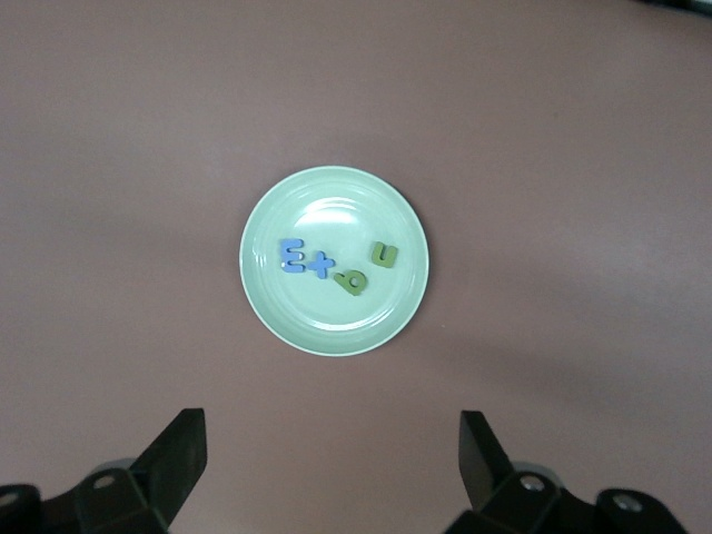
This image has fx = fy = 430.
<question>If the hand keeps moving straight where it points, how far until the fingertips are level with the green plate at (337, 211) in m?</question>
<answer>0.304 m</answer>
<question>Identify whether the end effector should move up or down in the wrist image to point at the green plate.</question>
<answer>up</answer>
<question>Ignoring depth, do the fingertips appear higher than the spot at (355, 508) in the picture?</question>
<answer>yes</answer>
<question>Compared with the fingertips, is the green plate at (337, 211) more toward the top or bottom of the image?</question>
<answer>top</answer>
